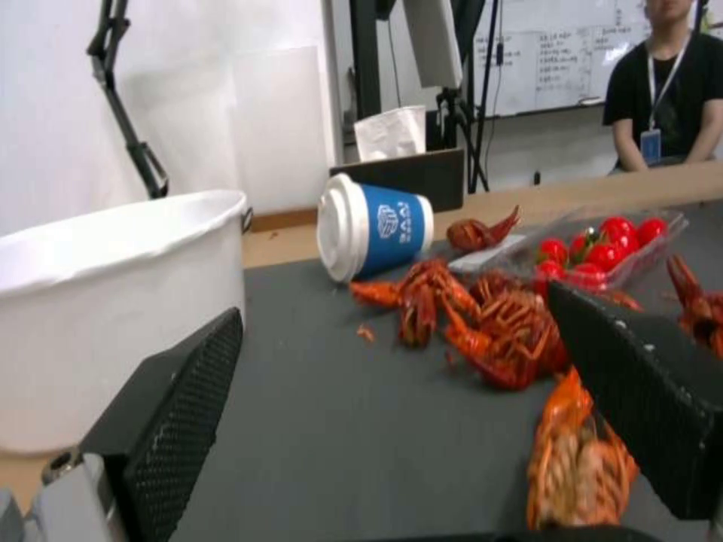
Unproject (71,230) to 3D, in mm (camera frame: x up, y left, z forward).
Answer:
(31, 271, 340)

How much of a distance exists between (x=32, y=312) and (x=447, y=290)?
0.879 ft

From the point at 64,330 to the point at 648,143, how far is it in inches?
83.80

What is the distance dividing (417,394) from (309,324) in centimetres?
13.2

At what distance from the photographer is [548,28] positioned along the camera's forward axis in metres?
2.253

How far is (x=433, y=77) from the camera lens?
1.366m

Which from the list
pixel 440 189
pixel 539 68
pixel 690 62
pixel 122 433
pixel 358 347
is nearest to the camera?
pixel 122 433

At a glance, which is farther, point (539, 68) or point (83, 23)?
point (539, 68)

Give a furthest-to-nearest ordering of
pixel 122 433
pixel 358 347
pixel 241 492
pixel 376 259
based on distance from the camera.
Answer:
pixel 376 259
pixel 358 347
pixel 241 492
pixel 122 433

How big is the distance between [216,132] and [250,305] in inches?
15.33

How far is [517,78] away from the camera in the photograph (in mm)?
2320

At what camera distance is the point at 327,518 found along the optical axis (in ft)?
0.559

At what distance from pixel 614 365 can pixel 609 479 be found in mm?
70

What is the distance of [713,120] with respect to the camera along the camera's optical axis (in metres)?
1.529

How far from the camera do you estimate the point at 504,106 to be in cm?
236.1

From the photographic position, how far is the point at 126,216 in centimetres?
37.1

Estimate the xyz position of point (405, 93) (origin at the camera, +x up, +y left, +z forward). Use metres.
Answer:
(0.936, -0.312, 2.520)

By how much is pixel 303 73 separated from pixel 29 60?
481 mm

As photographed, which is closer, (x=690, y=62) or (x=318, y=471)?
(x=318, y=471)

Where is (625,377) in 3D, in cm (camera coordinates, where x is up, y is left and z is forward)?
(-1.8, -6.3, 8.6)

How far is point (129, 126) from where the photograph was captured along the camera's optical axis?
571mm

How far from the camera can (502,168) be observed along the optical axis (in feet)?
8.684
